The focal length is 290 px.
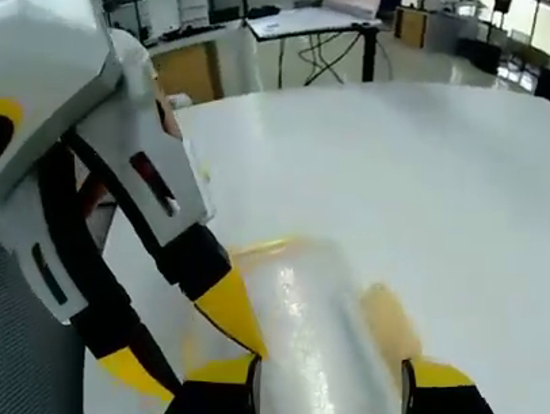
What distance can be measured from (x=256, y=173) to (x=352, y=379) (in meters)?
0.272

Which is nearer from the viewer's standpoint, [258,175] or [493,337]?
[493,337]

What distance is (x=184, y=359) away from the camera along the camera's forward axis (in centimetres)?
20.9

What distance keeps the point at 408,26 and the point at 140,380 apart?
509.2cm

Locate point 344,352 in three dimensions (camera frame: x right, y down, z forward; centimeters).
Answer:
(5.1, 11.2, 19.7)

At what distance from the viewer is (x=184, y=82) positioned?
5.847ft

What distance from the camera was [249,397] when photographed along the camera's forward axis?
7.4 centimetres

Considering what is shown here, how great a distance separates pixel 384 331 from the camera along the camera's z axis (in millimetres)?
204

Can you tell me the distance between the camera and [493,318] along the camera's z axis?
0.620 ft

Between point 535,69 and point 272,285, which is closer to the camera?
point 272,285

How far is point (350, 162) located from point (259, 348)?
0.303 metres

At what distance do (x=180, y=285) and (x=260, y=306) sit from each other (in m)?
0.146

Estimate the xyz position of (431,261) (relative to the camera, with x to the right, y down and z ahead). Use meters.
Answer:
(0.150, 0.051, 0.245)

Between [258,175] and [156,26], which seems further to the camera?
[156,26]

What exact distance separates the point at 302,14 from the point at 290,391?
31.71 inches

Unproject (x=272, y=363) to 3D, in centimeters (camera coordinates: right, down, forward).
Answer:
(-0.5, 11.9, 19.9)

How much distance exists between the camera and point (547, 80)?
212.9cm

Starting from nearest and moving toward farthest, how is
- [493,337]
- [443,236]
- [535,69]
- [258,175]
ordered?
[493,337], [443,236], [258,175], [535,69]

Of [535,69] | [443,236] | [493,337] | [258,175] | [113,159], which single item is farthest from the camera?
[535,69]

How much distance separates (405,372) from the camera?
0.284 ft

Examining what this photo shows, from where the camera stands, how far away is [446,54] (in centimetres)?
352.3

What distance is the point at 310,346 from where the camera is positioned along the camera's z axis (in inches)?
8.09

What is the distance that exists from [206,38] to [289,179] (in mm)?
1806
